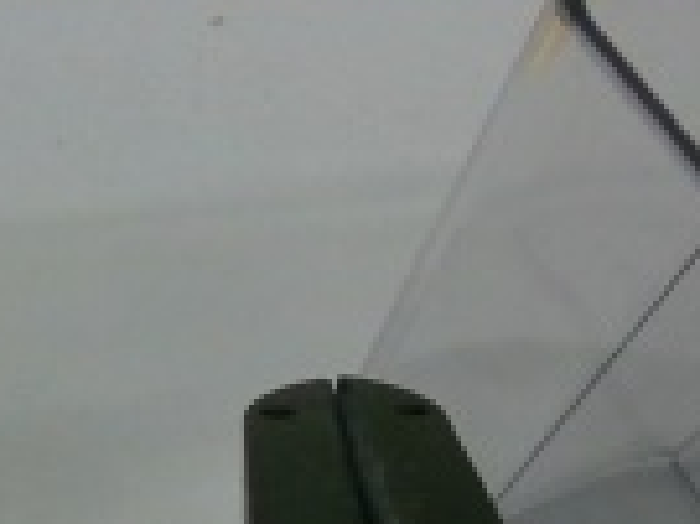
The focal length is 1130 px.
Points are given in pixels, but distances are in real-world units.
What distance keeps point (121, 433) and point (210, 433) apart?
0.014 metres

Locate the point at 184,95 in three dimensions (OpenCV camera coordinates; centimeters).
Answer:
(-3.3, -3.2, 22.4)

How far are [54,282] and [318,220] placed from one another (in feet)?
0.173

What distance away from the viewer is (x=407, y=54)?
0.255 meters

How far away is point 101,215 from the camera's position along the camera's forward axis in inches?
7.73

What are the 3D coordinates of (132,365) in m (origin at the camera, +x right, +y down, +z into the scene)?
(-0.035, 0.017, 0.177)

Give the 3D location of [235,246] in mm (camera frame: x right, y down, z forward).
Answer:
(-21, -2, 201)

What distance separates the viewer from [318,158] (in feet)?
0.733

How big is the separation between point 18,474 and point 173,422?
2.6 cm

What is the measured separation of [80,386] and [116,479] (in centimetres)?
1.7

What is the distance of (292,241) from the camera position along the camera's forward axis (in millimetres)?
206

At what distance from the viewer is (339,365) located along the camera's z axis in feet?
0.622

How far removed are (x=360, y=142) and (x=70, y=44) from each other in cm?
6.1

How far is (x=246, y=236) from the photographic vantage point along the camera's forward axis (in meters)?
0.204

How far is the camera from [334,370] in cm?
18.9

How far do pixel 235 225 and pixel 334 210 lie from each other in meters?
0.021

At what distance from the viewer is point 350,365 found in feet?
0.624

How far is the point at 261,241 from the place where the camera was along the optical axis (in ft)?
0.668
